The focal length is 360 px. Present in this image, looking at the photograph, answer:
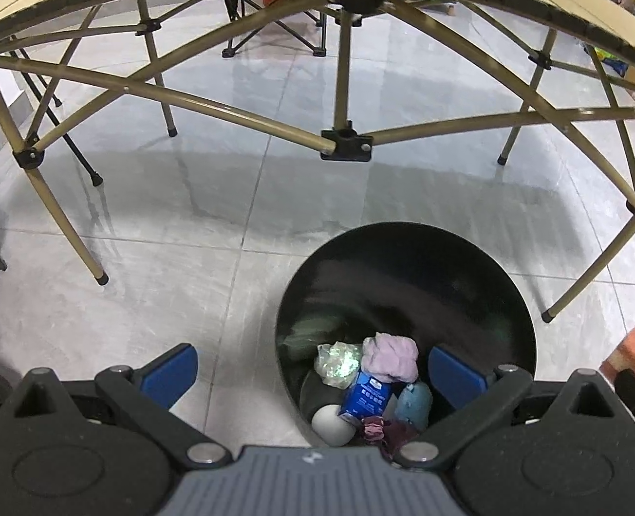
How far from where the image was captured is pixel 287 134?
1.011ft

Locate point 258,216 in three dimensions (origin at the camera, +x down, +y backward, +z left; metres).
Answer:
(-0.078, -0.674, 0.110)

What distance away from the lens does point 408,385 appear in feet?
1.463

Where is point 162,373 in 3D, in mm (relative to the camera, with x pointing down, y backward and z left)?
(37, -105, 50)

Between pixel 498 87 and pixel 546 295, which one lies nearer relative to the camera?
pixel 546 295

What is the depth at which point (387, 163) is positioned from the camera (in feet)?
2.515

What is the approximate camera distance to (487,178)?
0.762m

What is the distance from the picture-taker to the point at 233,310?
565 millimetres

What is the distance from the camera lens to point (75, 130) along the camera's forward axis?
0.847 meters

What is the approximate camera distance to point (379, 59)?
1.073m

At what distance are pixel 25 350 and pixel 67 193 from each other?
390 millimetres

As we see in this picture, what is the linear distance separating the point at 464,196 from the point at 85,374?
0.798 m

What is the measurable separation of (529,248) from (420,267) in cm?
43.9

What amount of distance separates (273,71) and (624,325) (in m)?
1.142

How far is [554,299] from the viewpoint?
1.936 ft

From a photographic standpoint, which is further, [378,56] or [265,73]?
[378,56]

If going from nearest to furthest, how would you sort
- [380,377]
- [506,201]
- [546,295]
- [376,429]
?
1. [376,429]
2. [380,377]
3. [546,295]
4. [506,201]

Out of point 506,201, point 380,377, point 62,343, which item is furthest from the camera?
point 506,201

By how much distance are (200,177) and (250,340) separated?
0.380 m

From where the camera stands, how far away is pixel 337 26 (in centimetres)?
124.2

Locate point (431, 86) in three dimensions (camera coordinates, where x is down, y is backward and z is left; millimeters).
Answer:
(-521, -983, -348)

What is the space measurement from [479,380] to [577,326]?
2.144 feet

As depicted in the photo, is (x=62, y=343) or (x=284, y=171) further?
(x=284, y=171)
